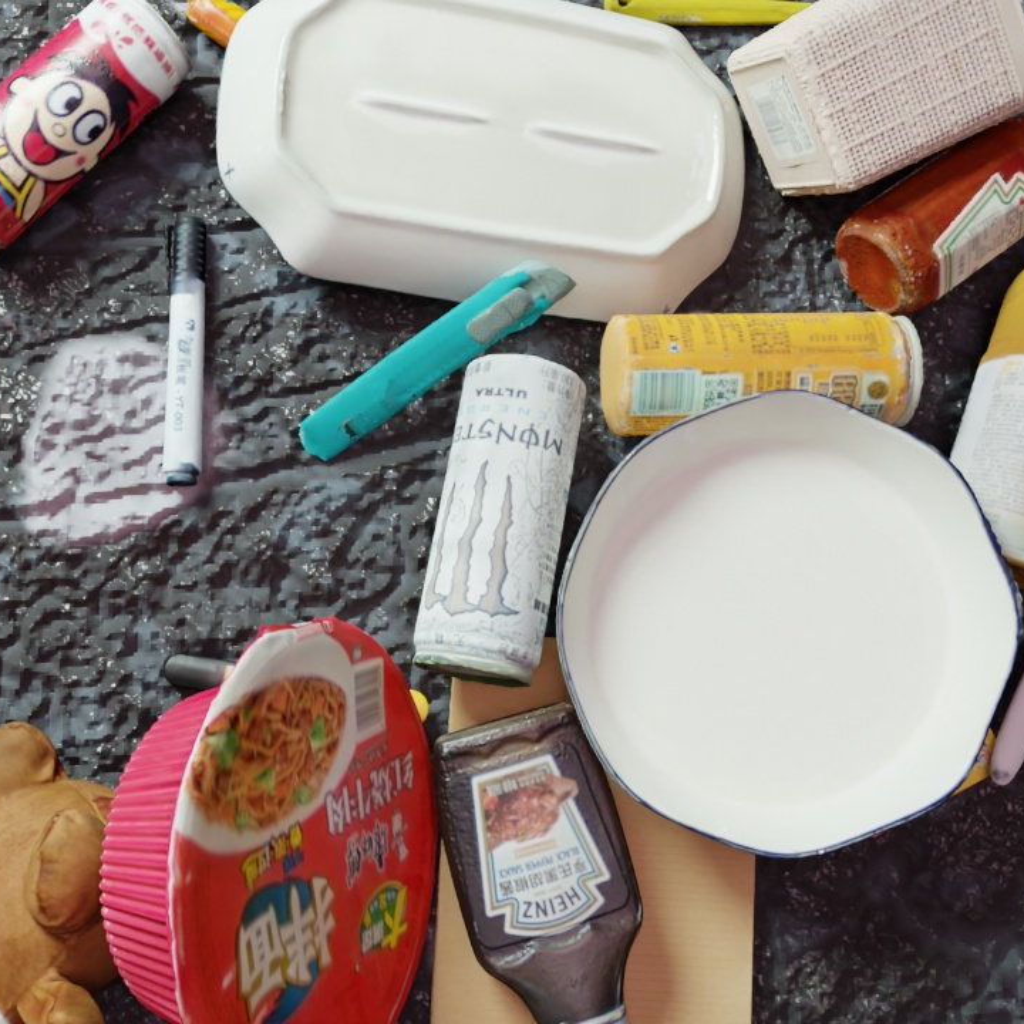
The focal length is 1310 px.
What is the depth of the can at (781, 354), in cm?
63.0
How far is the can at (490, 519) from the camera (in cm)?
60.1
